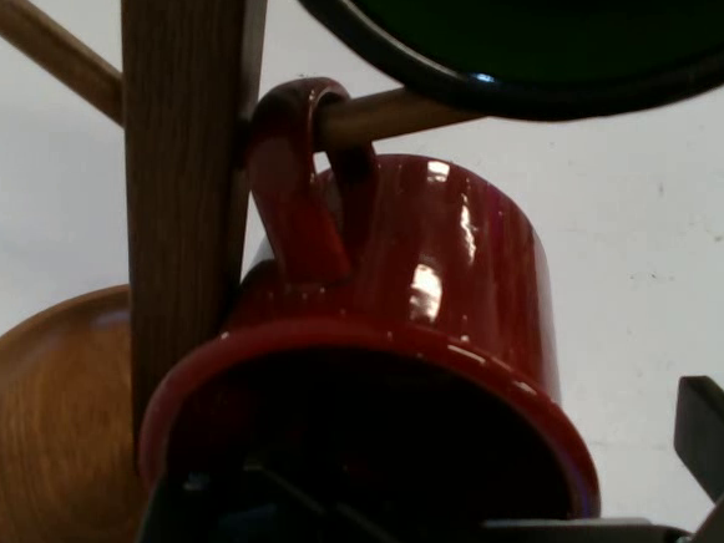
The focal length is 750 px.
does the green mug at <530, 34> exceed 20 cm in distance from the camera
no
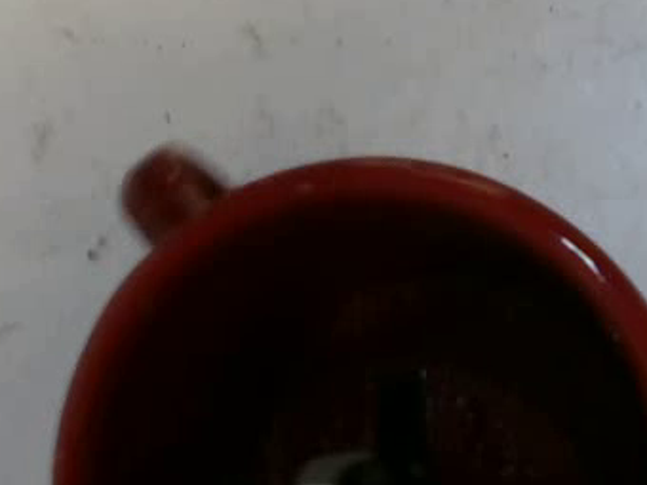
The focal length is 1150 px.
does the spot at <486, 35> exceed 50 cm in distance from the camera
no
